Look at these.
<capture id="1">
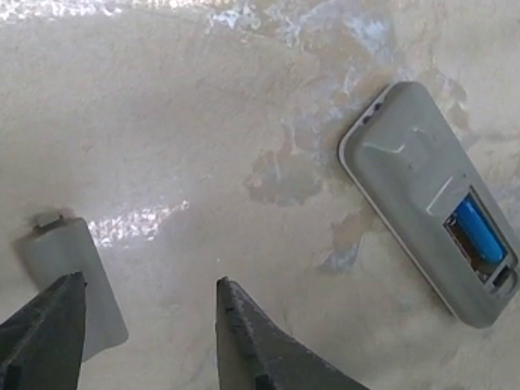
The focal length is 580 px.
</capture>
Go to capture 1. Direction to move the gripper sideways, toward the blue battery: right.
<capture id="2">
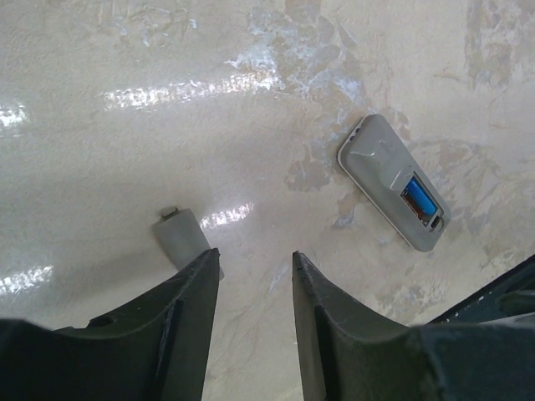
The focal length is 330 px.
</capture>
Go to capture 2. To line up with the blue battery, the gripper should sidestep right.
